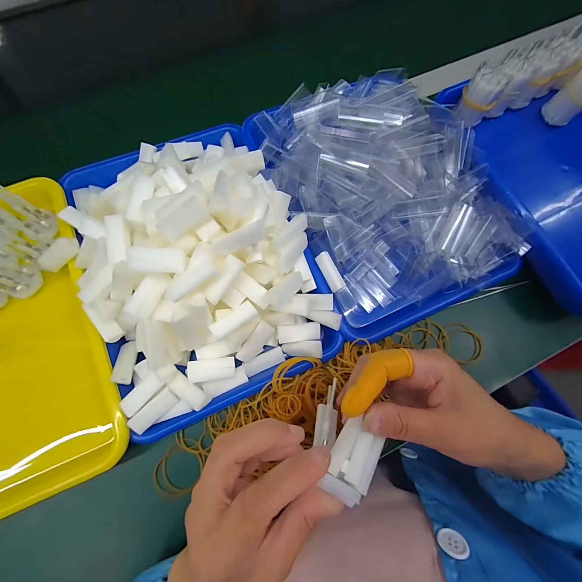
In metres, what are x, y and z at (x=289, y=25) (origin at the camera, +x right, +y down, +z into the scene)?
(-0.007, -1.485, 1.559)

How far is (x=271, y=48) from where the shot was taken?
1627 millimetres

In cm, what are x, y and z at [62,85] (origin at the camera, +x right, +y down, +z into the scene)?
(-101.4, -91.5, 123.7)

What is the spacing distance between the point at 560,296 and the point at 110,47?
6.418ft

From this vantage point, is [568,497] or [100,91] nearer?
[568,497]

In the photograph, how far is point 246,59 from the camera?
5.440ft

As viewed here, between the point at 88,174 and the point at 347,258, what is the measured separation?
1.113 ft

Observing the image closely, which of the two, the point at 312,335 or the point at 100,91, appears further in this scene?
the point at 100,91

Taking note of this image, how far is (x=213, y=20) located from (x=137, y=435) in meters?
2.049

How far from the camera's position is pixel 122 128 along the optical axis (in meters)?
1.521

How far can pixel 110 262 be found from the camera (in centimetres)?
26.1

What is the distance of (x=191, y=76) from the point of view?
1644mm

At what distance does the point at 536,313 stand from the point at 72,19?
1894mm

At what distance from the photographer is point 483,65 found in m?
0.335

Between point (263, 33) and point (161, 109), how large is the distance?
2.381 feet

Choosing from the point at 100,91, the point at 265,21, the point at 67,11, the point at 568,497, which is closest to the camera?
the point at 568,497

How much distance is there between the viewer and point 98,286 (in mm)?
271

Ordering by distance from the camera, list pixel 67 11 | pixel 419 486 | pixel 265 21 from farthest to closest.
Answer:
pixel 265 21
pixel 67 11
pixel 419 486

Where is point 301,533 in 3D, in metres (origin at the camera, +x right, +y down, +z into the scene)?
(0.006, 0.144, 0.166)

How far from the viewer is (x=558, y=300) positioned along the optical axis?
1.096 feet

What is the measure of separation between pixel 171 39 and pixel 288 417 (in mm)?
2043

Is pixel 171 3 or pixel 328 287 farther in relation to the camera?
pixel 171 3

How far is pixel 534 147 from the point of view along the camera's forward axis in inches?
16.96
